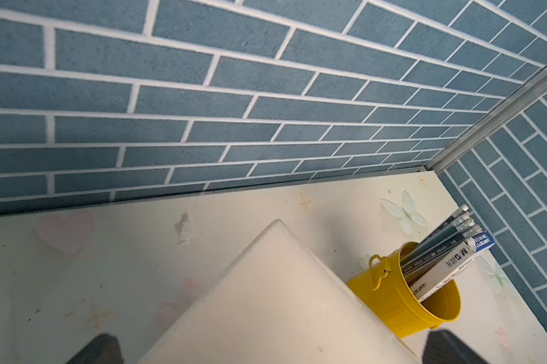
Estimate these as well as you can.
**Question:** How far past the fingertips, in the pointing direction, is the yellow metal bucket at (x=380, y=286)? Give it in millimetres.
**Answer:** Approx. 225 millimetres.

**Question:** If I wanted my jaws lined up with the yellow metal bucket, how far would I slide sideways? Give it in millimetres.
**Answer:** 134 millimetres right.

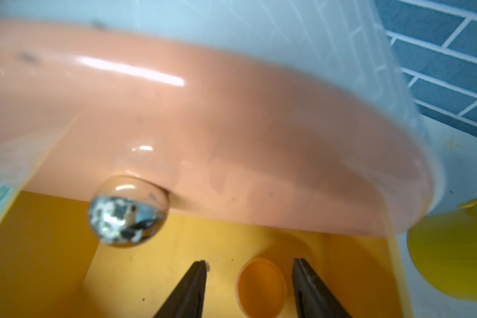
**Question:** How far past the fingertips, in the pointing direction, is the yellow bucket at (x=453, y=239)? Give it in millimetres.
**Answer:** Approx. 76 millimetres.

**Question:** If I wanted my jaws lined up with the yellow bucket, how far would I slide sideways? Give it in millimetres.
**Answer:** 221 millimetres right.

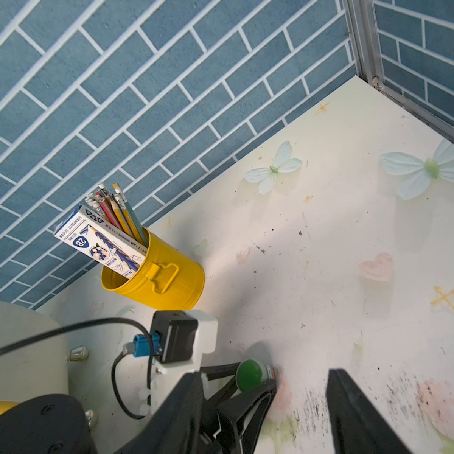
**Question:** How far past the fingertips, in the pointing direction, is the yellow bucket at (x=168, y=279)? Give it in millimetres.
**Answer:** Approx. 236 millimetres.

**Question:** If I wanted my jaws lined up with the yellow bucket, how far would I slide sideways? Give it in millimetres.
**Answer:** 128 millimetres left.

